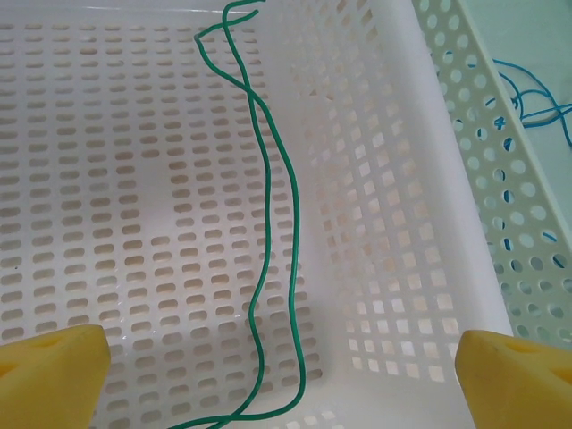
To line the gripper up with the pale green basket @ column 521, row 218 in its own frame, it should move 14.6 centimeters to the right and 2.2 centimeters down.
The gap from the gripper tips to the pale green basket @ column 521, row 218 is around 19.3 centimeters.
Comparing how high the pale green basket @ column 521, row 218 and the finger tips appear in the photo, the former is higher.
